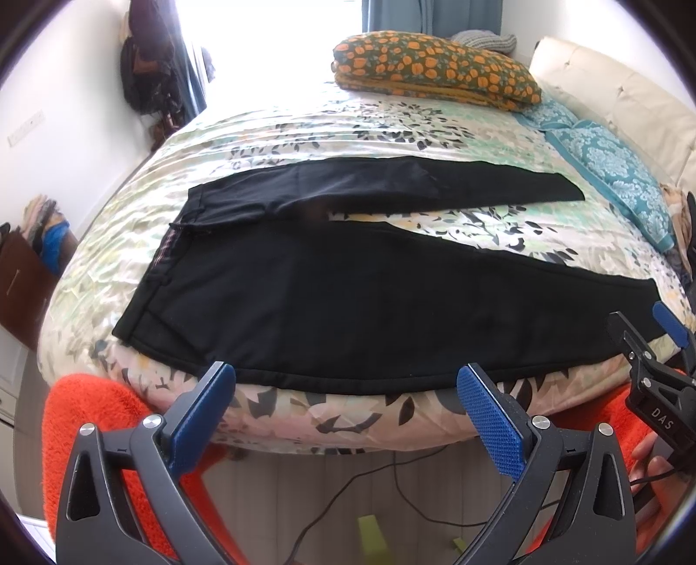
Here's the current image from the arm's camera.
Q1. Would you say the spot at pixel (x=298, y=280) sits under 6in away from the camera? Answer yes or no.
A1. No.

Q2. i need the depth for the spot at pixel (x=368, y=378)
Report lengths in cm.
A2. 23.7cm.

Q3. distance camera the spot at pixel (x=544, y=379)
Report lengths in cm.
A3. 23.0cm.

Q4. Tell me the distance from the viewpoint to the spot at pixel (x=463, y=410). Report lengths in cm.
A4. 22.8cm.

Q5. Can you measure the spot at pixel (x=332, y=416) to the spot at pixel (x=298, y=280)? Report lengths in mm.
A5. 151mm.

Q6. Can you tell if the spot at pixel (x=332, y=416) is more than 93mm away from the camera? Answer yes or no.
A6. Yes.

